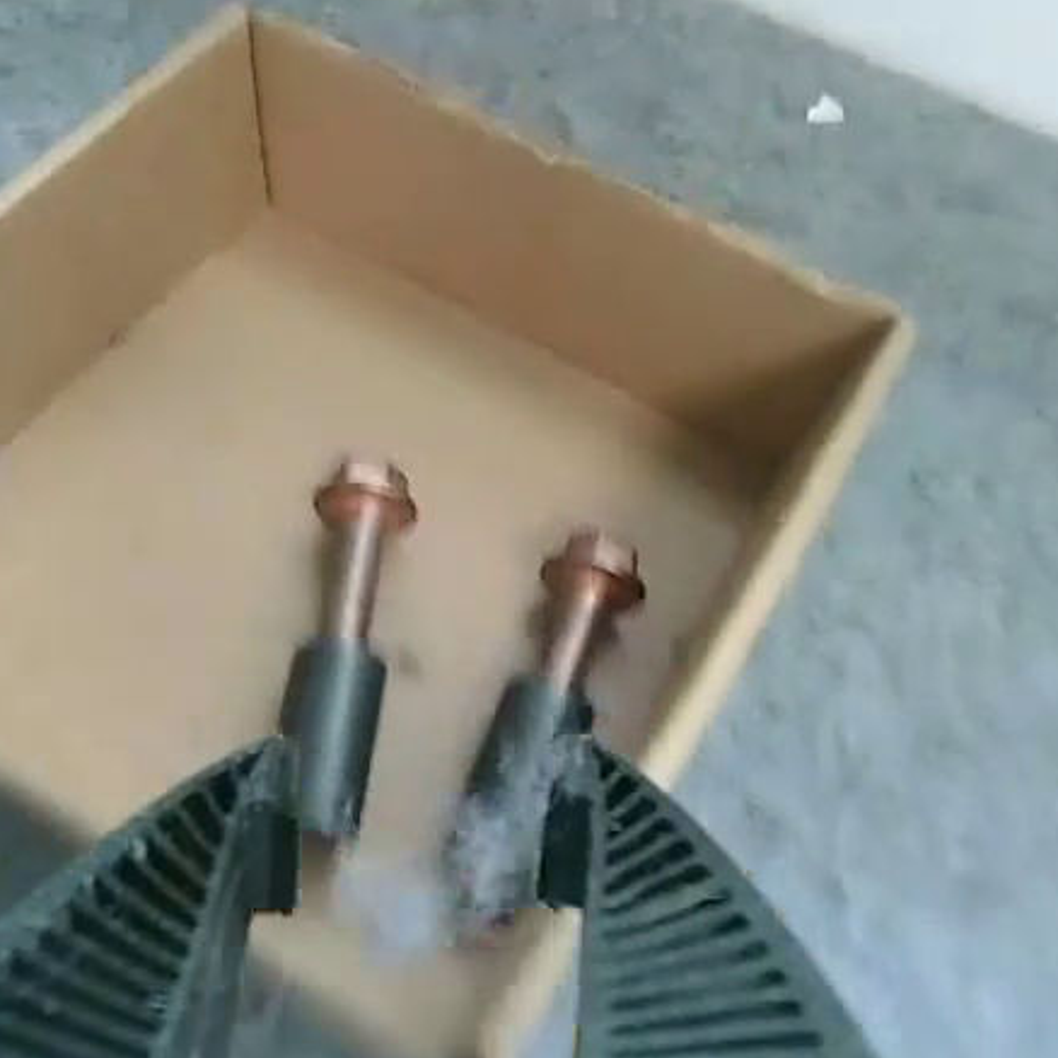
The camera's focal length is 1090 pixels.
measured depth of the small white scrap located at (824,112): 29 centimeters
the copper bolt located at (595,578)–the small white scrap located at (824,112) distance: 17 centimeters
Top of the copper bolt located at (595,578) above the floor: 2 centimeters
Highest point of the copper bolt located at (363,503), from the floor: 2 centimeters
